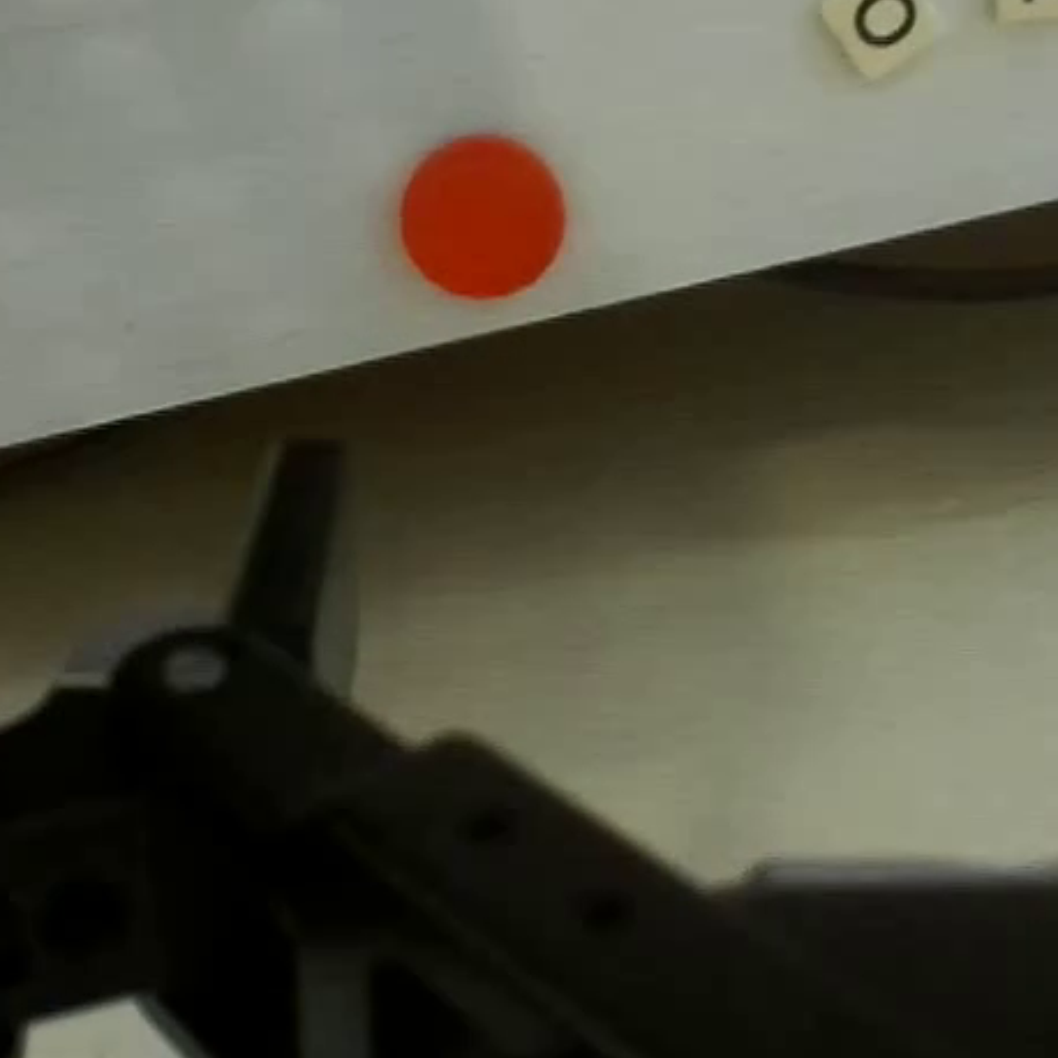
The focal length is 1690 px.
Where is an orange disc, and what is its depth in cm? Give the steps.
Position in the image: (483, 218)
Endpoints: (400, 217), (564, 217)
Apparent size = 564 - 400 = 164 px
Physical size: about 3.2 cm
Depth = focal length * physical size / apparent size = 1690 * 3.2 / 164 = 33.0 cm
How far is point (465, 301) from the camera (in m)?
0.34
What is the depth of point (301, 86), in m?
0.32
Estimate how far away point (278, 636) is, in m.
0.12
